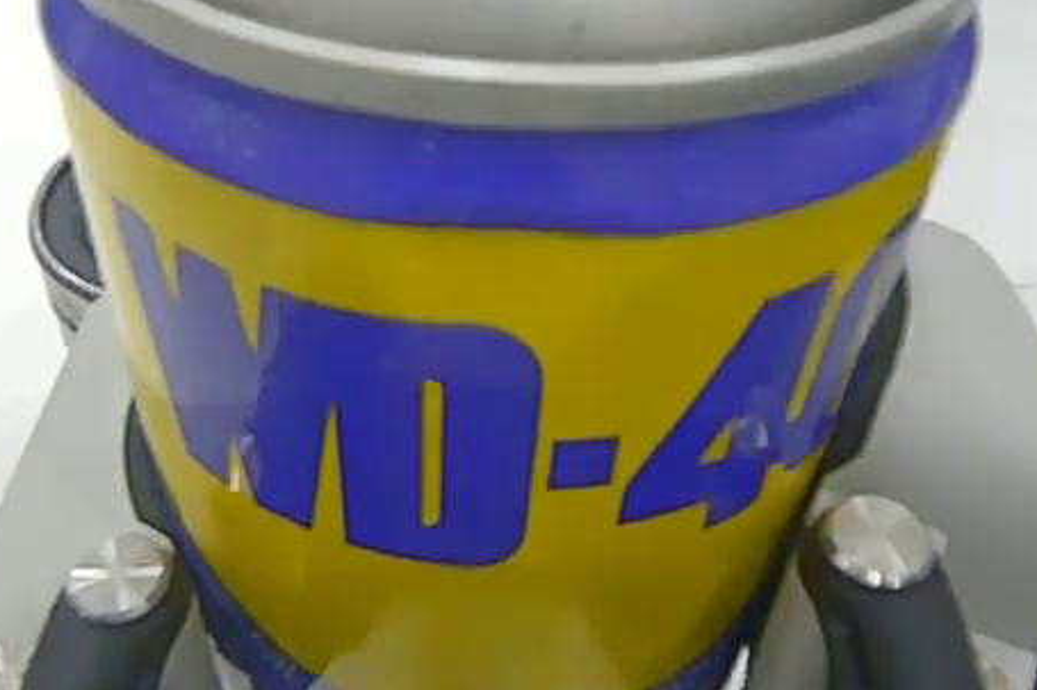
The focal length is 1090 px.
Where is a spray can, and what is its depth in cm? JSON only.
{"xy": [513, 33], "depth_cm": 5.6}
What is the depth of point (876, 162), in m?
0.06
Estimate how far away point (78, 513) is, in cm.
9.6
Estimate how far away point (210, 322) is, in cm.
6.9
